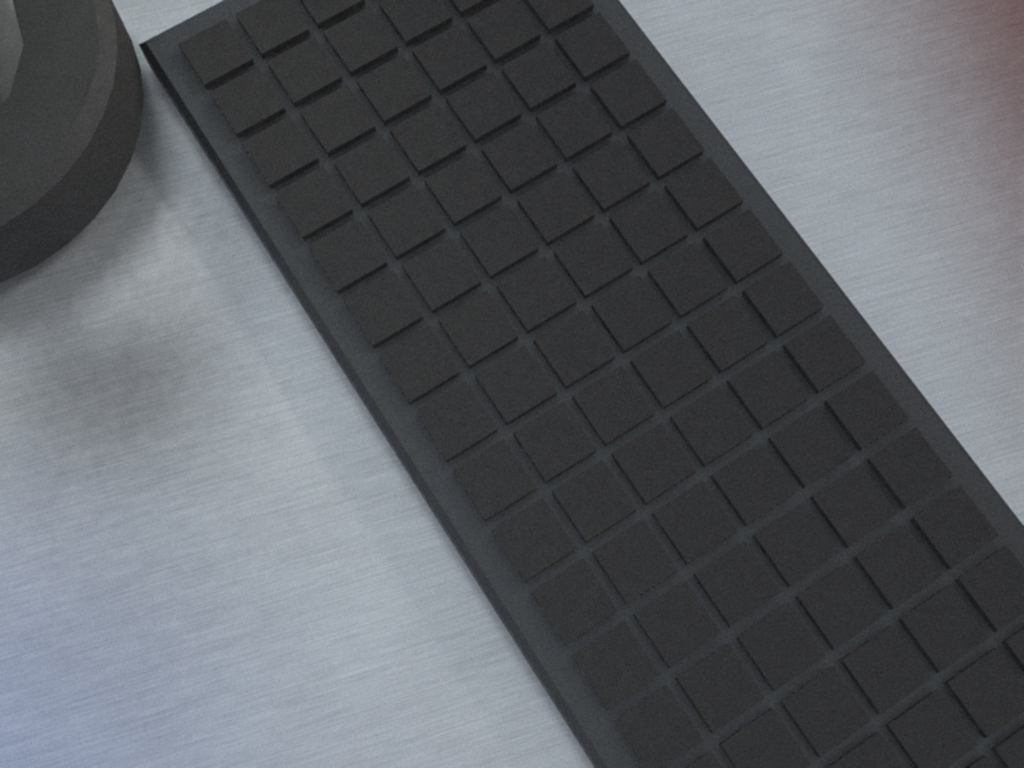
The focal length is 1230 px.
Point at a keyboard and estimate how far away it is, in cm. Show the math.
Position in the image: (619, 382)
Edge pixels: (427, 503), (816, 256)
Apparent size = √((816 - 427)² + (503 - 256)²) = 461 px
Actual size ≈ 13.0 cm
Depth = focal length × actual size / apparent size = 1230 × 13.0 / 461 = 34.7 cm
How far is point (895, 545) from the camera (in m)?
0.322
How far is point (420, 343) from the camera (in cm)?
33.6
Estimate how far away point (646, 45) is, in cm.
36.8
